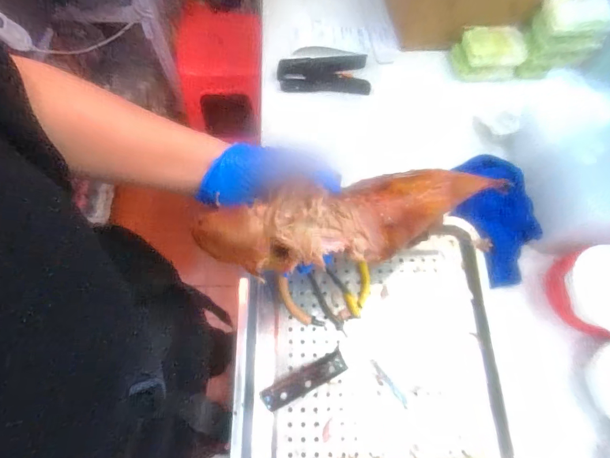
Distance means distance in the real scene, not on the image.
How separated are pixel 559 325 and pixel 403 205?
0.364m

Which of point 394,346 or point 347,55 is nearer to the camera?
point 394,346

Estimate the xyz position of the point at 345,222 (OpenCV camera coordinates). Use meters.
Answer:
(0.038, -0.006, 0.337)

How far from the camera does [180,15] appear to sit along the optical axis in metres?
1.276

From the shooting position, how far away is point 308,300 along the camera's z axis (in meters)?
0.498

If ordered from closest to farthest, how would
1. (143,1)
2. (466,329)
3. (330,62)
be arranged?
(466,329) → (330,62) → (143,1)

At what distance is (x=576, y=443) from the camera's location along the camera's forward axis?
47.0 cm

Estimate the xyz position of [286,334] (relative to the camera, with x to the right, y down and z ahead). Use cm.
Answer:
(-2.4, 14.1, 48.0)

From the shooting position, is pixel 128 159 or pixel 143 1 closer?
pixel 128 159

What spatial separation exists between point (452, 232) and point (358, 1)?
58.6 centimetres

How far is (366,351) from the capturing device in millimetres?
466

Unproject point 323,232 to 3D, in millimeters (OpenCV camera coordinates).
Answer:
(17, 3, 326)

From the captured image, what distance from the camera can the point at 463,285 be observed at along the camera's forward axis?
0.502 metres

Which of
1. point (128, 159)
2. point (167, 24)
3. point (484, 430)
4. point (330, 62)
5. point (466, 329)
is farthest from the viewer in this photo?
point (167, 24)

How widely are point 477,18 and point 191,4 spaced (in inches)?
40.88

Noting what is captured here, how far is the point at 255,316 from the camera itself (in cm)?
48.8

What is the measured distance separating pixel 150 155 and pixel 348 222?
0.634 feet

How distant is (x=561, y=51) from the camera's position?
0.626 metres

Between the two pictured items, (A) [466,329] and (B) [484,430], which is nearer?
(B) [484,430]

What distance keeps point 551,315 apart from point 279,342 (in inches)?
15.59

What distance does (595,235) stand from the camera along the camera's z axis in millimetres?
547

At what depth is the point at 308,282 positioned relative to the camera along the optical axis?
19.95 inches

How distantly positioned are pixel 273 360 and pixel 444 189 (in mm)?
298
